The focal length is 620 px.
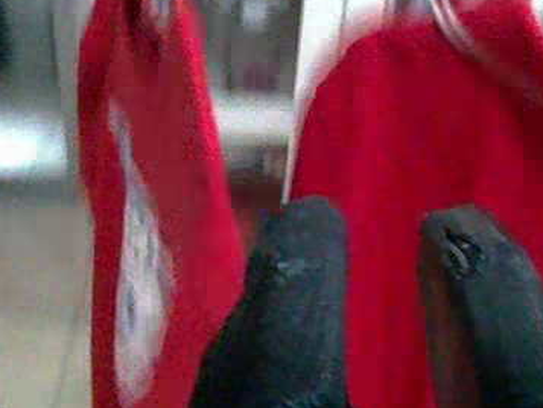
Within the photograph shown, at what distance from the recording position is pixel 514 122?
254 mm

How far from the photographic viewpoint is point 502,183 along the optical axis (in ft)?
0.849

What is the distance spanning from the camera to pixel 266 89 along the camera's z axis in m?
0.938

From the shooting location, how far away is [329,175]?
0.997ft

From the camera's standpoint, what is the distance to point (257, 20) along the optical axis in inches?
35.13

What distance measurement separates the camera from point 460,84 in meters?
0.268

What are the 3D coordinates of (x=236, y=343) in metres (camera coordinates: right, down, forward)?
(-0.003, 0.015, 0.067)

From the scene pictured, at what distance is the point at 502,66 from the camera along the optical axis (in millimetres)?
250

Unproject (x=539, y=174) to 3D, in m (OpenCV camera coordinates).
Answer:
(0.113, -0.012, 0.251)

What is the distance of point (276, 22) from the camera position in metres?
0.890

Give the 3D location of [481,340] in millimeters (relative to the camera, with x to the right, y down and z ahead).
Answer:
(22, 14, 64)

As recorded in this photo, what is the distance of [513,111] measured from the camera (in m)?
0.253
